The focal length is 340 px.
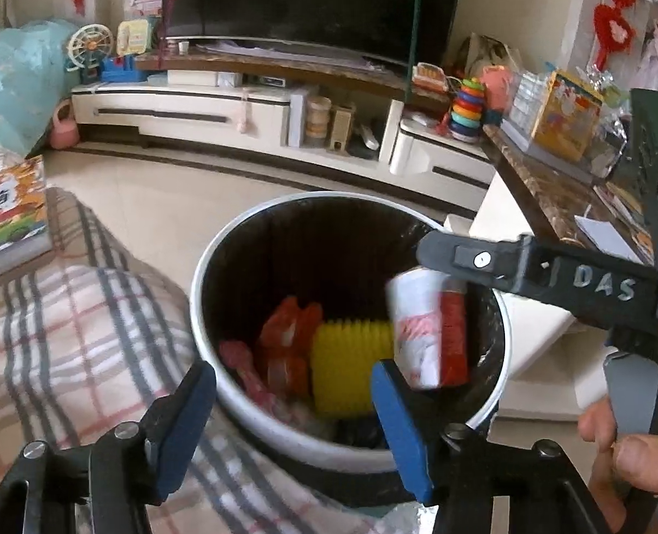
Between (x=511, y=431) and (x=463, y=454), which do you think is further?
(x=511, y=431)

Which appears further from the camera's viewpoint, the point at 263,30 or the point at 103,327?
the point at 263,30

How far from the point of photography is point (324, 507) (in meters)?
0.121

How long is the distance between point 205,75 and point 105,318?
129.1 cm

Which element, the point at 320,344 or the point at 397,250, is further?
the point at 397,250

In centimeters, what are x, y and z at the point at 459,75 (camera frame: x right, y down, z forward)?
(53.7, -75.9, 111.6)

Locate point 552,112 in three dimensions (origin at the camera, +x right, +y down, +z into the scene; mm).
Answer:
(543, -366, 611)

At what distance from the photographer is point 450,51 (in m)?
1.140

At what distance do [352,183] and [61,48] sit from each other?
5.236 feet

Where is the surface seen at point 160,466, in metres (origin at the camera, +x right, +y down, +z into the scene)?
(-0.036, 0.045, 0.059)

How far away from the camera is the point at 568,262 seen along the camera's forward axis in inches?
3.39

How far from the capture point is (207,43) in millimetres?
1170

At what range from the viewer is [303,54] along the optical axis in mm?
1132

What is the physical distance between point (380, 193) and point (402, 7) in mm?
747

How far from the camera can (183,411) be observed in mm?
77

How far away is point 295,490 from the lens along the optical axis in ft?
0.402

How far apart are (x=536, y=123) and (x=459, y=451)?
0.848m

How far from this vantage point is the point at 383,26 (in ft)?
3.304

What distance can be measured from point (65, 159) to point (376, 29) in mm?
1507

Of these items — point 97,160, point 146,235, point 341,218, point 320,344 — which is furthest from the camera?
point 97,160

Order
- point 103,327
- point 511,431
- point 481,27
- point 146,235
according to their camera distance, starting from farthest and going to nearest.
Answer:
point 481,27, point 146,235, point 511,431, point 103,327

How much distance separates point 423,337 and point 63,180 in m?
1.538

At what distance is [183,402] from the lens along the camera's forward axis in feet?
0.264
